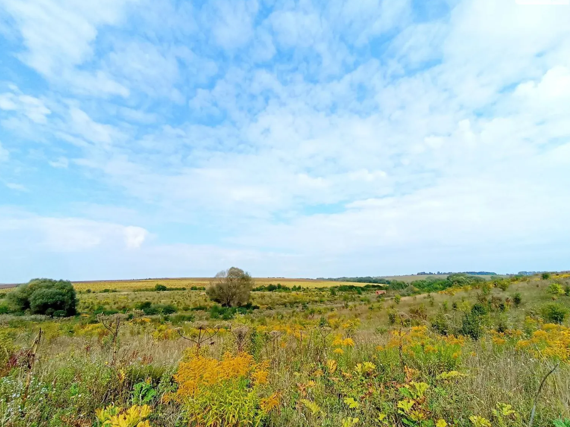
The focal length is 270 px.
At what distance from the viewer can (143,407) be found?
2128 mm

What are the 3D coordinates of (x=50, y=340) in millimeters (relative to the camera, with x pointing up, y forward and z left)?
(-4438, 9249, 8115)

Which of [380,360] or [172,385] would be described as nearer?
[172,385]

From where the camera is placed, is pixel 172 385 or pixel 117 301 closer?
pixel 172 385

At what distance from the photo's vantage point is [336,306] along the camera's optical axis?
3180cm

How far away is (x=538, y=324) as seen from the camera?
1034 centimetres

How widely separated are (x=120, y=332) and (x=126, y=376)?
30.9 ft

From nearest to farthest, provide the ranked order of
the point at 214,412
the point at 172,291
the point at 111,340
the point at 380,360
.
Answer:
the point at 214,412 → the point at 380,360 → the point at 111,340 → the point at 172,291

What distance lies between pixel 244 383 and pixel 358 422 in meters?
1.43

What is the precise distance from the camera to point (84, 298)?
47.4 m

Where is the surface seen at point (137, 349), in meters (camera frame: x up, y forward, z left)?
(-3.18, 6.21, 3.42)

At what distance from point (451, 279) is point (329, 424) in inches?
2455

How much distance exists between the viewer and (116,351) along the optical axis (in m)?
4.77

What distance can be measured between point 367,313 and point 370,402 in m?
19.4

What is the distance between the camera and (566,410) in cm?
325

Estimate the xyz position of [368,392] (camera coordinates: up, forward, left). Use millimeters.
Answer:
(-2464, 3711, -1138)

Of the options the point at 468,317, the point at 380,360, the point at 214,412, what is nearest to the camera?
the point at 214,412

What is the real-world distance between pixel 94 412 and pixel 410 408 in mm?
3873

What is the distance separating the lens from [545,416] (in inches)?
126

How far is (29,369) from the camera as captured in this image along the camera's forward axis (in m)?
3.18

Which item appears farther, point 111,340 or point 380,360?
point 111,340

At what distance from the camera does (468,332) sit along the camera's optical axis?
9.64 metres

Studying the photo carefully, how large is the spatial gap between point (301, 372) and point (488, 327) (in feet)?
29.9
